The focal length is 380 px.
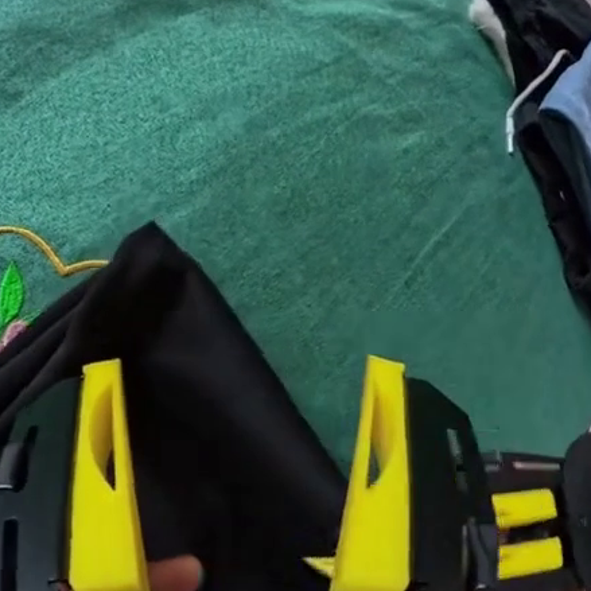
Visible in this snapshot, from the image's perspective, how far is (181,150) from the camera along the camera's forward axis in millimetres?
261

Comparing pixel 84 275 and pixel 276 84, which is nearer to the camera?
pixel 84 275

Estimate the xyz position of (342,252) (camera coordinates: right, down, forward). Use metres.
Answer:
(0.038, -0.035, 0.307)

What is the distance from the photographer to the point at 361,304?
1.015 feet

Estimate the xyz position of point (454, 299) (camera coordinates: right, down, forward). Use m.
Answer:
(0.156, 0.000, 0.360)

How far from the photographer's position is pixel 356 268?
31.1cm

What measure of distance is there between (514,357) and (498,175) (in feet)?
0.704

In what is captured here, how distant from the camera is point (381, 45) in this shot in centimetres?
36.9

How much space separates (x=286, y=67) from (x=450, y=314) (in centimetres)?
27.0

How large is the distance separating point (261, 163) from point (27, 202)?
172 millimetres

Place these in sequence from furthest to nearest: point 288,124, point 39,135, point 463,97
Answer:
point 463,97 > point 288,124 > point 39,135

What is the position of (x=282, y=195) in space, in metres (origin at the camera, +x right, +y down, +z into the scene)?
(-0.009, -0.077, 0.290)

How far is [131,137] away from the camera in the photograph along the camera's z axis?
0.813 ft

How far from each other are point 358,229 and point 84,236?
0.212 m

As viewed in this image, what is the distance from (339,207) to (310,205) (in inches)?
1.08

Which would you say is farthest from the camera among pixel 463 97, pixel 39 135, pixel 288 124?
pixel 463 97

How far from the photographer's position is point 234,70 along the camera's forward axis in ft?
0.950

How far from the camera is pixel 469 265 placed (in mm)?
376

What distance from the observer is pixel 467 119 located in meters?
0.412

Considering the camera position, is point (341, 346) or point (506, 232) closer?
point (341, 346)

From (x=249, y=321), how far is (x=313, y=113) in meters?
0.188

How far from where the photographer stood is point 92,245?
0.752 ft

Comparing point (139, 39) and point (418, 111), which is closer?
point (139, 39)
